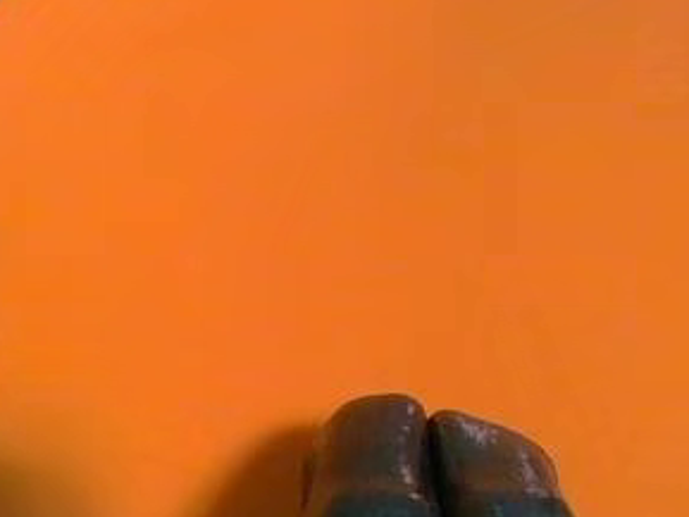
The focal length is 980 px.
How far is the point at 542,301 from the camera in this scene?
4.57 inches

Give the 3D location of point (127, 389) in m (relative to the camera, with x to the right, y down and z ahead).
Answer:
(-0.024, 0.015, 0.107)

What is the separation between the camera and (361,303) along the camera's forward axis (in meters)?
0.117

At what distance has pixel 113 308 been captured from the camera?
0.114 m

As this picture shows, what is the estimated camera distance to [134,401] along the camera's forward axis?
10.6 centimetres

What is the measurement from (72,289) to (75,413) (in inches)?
0.69

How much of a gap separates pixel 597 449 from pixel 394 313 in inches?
1.11

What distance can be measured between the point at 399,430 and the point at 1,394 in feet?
0.153

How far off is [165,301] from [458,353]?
35mm

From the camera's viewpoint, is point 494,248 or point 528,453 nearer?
point 528,453

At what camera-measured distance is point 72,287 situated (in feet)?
0.380

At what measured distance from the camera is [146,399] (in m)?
0.106

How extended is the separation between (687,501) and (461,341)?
30 millimetres

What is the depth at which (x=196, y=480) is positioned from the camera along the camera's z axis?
0.100m

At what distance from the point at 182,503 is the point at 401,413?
0.026m

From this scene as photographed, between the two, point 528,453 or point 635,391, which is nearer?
point 528,453

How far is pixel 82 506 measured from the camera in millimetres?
97

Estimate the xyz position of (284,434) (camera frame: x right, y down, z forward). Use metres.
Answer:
(-0.006, 0.019, 0.105)

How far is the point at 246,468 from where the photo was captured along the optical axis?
0.101 meters

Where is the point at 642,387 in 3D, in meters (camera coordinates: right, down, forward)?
(0.033, 0.015, 0.108)
